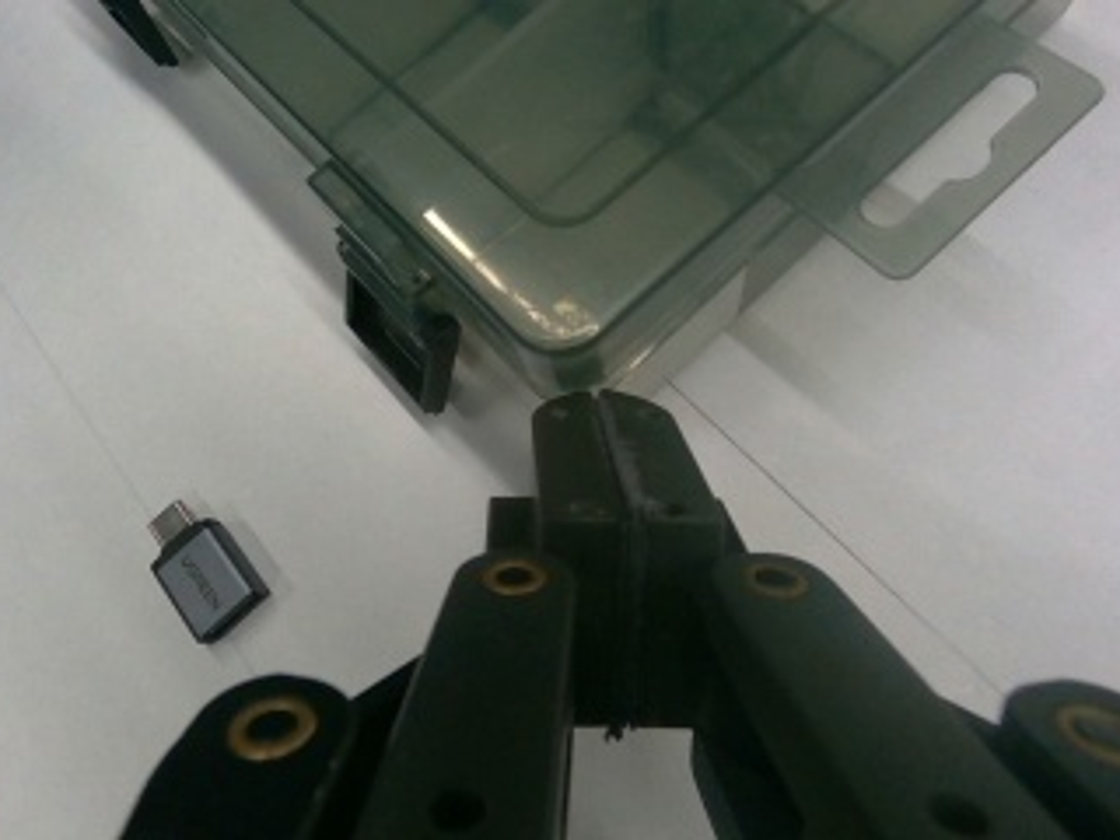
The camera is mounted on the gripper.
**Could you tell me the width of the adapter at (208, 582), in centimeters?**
About 1.5 cm.

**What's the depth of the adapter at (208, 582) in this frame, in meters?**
Maybe 0.139 m.

